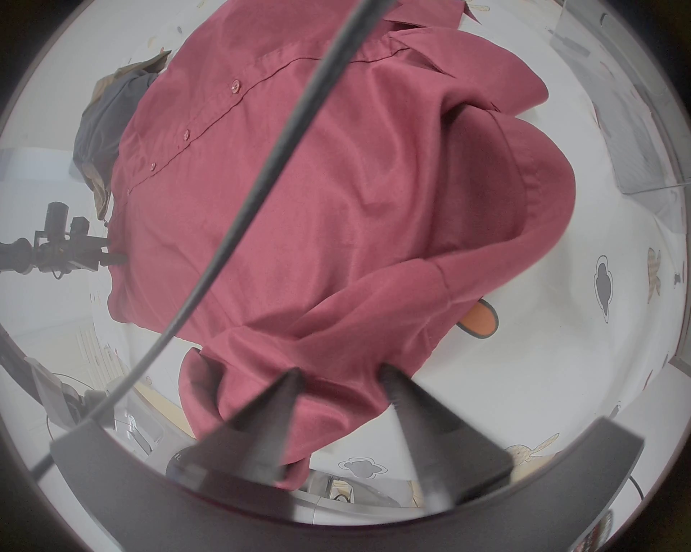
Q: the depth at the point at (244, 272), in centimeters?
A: Roughly 12.1 cm from the viewpoint.
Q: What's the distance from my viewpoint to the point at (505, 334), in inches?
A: 3.5 in or so.
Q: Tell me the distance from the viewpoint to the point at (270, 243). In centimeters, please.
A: It's about 11.4 cm away.
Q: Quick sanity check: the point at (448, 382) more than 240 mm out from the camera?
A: Nope
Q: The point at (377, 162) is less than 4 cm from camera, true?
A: Nope
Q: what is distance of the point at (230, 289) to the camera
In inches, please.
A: It's roughly 4.8 in from the lens.
